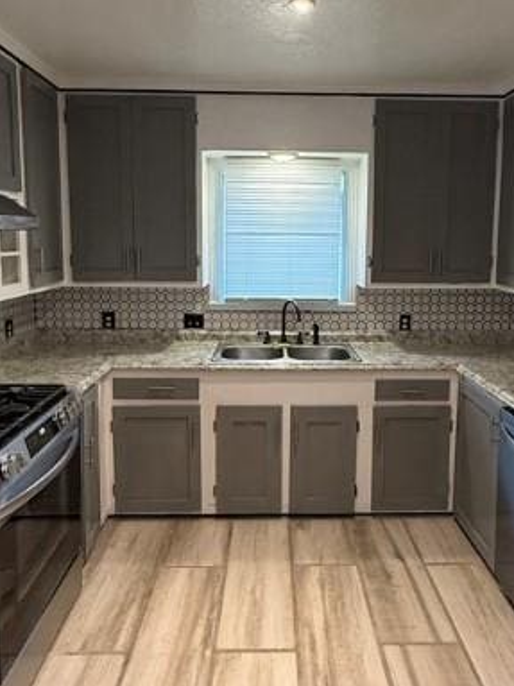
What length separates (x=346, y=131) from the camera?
330 centimetres

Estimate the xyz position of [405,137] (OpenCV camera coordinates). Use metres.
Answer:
(0.89, -1.24, 3.26)

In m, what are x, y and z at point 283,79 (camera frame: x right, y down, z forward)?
(0.16, -1.52, 3.15)

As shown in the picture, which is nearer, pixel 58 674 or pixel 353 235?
pixel 58 674

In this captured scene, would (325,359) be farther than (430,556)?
Yes

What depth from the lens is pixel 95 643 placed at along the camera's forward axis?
234cm

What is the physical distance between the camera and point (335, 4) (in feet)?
6.90

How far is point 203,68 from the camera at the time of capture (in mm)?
2995

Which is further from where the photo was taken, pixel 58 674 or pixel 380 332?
pixel 380 332

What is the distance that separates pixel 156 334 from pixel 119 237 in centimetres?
66

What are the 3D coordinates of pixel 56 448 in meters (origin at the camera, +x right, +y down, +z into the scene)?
(-0.74, 0.38, 2.22)

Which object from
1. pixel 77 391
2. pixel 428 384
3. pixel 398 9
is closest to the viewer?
pixel 398 9

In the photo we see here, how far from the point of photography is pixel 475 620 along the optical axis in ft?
7.90

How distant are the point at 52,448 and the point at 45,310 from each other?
1.73 meters

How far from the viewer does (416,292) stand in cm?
360

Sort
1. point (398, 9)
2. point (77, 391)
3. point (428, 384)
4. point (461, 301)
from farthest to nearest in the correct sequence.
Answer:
point (461, 301)
point (428, 384)
point (77, 391)
point (398, 9)

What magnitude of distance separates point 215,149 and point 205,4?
1.20 m

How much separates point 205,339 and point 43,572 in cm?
174

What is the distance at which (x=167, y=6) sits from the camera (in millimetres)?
2170

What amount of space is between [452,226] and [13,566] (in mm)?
2792

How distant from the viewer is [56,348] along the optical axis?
3.45 m

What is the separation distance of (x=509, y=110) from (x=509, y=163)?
0.31 meters

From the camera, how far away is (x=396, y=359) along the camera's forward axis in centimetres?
314
